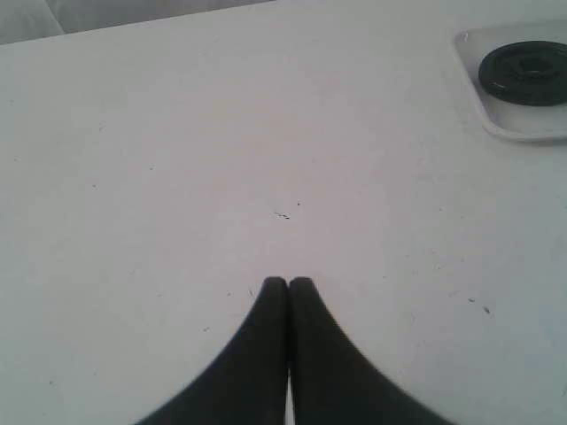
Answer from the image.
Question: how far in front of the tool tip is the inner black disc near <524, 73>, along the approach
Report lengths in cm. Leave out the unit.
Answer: 30.6

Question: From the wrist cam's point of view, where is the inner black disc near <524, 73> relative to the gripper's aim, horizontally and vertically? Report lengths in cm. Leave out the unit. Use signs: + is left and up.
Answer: [-21.6, +3.4]

